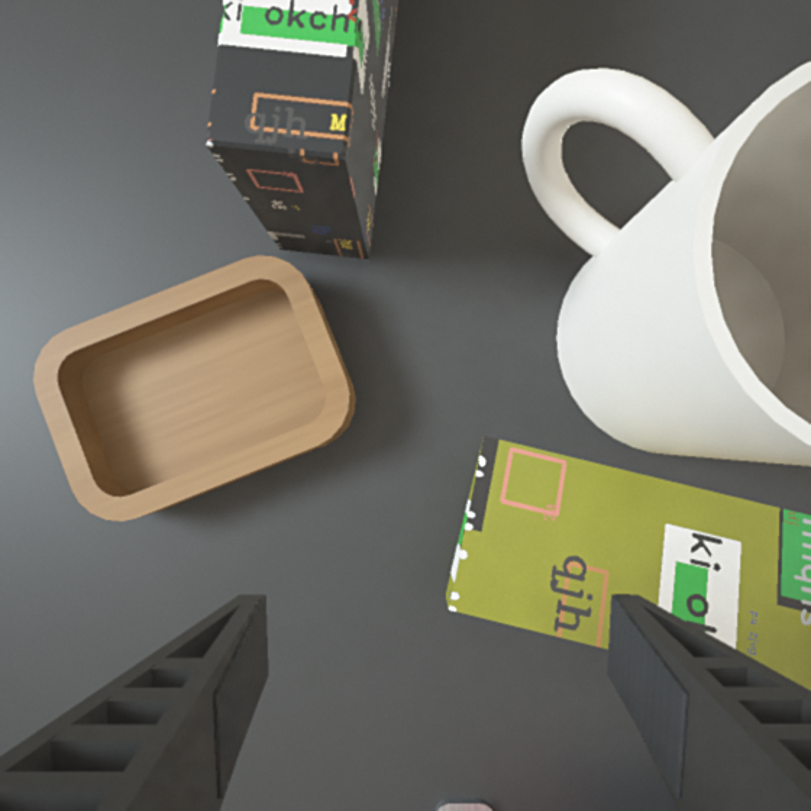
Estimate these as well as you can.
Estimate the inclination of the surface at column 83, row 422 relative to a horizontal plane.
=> 90°
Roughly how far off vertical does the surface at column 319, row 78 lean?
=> 90°
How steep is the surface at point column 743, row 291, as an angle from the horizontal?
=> 0°
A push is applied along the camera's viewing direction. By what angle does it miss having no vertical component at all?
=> 87°
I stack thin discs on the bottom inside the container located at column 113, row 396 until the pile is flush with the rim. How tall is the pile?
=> 1.4 cm
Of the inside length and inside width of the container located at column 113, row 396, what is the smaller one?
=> 4.6 cm
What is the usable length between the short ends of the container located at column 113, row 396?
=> 7.3 cm
